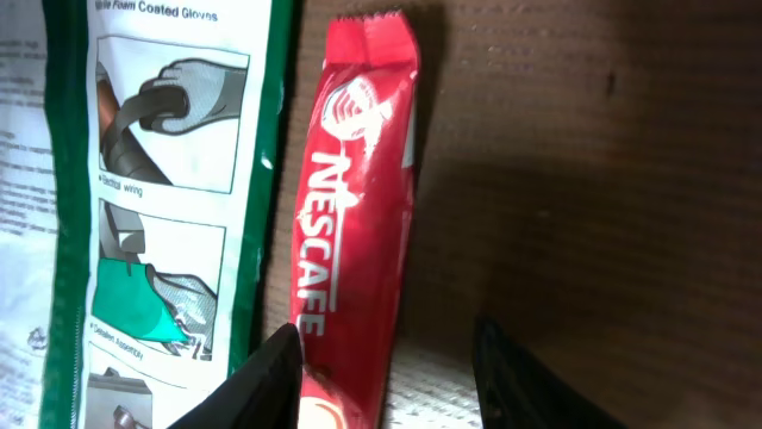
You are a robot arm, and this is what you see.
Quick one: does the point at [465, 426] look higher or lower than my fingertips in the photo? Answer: lower
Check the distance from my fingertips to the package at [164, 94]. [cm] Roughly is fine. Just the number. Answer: 9
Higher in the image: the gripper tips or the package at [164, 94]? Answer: the package at [164, 94]
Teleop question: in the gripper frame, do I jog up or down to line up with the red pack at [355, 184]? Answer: up
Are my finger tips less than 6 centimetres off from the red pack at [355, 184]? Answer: yep
